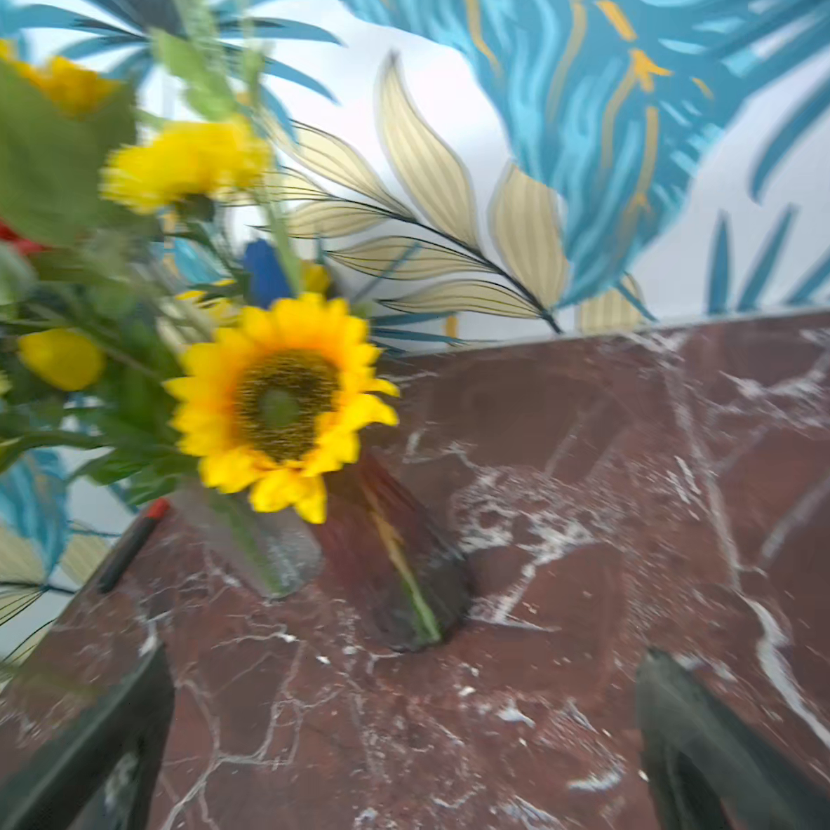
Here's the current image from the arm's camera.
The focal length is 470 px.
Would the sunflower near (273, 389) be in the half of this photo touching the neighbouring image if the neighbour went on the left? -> yes
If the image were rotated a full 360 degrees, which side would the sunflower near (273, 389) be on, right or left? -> left
